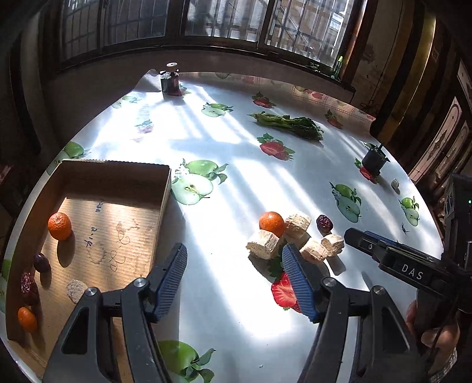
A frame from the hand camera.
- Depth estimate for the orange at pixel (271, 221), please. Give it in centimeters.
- It's 19.7 centimeters away.
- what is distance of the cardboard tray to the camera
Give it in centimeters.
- Looks like 20.1 centimeters.
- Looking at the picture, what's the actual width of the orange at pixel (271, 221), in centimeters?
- Just about 3.1 centimeters.
